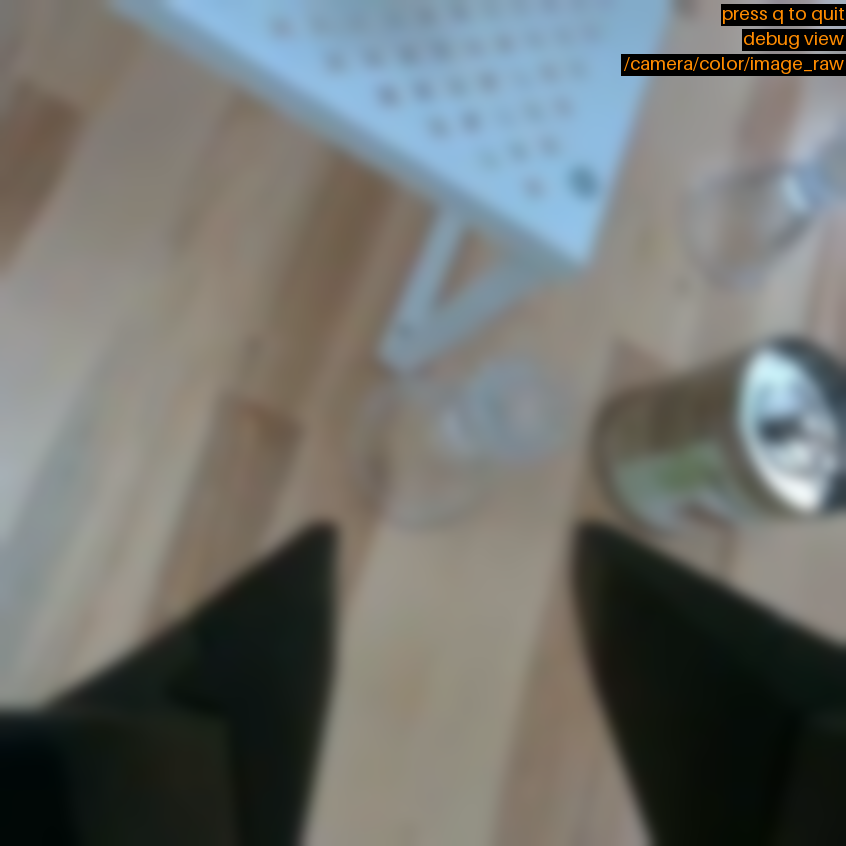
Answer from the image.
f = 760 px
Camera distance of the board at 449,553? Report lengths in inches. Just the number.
12.9
